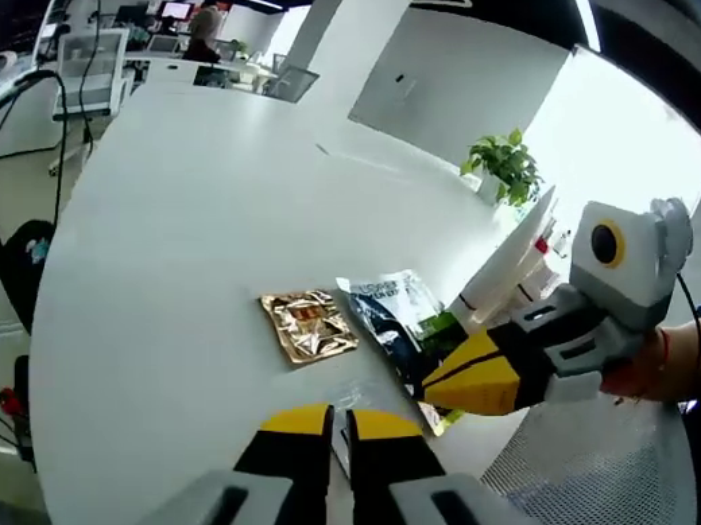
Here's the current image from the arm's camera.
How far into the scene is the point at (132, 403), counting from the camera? 0.109m, roughly.
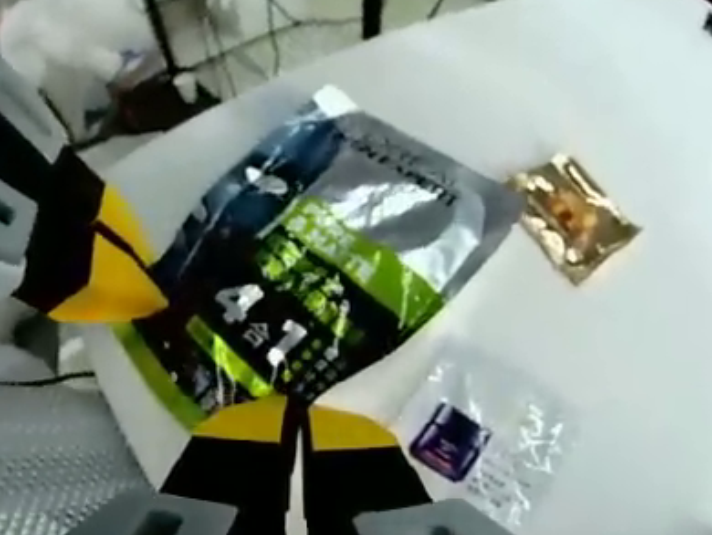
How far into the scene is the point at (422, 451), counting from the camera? 0.119m, roughly.
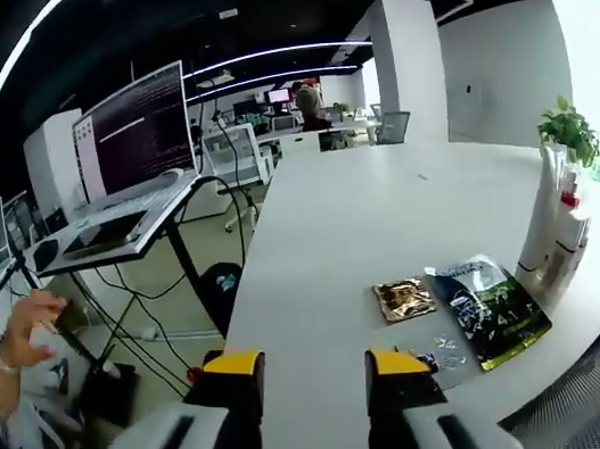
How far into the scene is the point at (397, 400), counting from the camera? 0.061m, roughly.
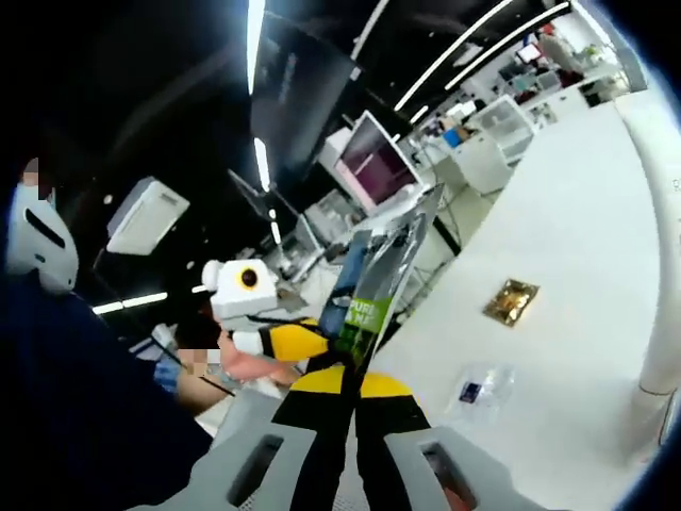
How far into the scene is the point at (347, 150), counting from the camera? 0.646m, roughly.
